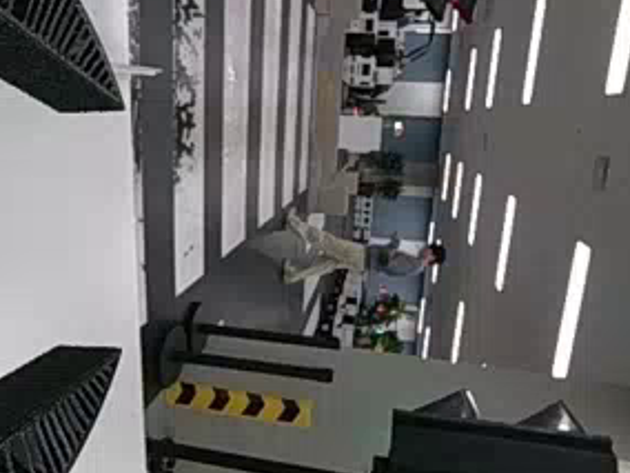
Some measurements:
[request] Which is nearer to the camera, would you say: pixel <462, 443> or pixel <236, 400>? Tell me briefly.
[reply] Of pixel <462, 443> and pixel <236, 400>, the one in front from the camera's view is pixel <462, 443>.
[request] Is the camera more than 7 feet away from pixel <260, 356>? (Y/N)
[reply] Y
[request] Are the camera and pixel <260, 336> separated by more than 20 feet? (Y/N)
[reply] N
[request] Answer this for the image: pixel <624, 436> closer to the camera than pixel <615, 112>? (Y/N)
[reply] Y
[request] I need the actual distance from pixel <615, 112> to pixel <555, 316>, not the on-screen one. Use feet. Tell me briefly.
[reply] The vector from pixel <615, 112> to pixel <555, 316> has a length of 6.0 feet.
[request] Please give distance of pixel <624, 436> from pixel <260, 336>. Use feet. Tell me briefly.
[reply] Going straight from pixel <624, 436> to pixel <260, 336> covers 6.3 feet.
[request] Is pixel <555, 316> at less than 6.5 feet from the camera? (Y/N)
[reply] N
